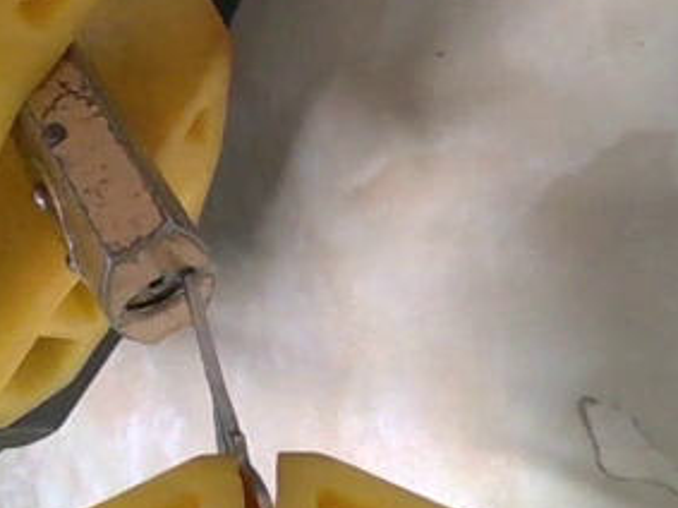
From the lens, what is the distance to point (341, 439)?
146mm

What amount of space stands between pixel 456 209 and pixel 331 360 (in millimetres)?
39

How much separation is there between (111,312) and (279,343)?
0.07m

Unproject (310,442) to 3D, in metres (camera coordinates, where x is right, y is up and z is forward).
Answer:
(-0.005, -0.030, 0.155)

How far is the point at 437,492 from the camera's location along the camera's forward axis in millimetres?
126

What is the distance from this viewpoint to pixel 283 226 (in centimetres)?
16.0

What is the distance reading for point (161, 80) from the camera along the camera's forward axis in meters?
0.11

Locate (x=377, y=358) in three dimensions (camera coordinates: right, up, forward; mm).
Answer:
(5, -14, 136)

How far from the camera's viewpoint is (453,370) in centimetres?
12.1

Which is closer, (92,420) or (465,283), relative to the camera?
(465,283)

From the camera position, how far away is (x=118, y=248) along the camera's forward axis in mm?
92

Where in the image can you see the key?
[221,401]

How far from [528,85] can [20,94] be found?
55mm

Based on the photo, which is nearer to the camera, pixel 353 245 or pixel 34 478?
pixel 353 245

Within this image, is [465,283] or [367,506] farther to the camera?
[465,283]

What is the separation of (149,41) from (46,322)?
3.5cm

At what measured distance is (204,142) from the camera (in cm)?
11.9

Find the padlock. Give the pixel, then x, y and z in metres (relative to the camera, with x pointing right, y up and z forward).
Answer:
(104,192), at (-0.023, 0.006, 0.092)

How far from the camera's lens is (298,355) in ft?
0.51

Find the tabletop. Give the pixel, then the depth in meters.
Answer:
(626,44), 0.093 meters
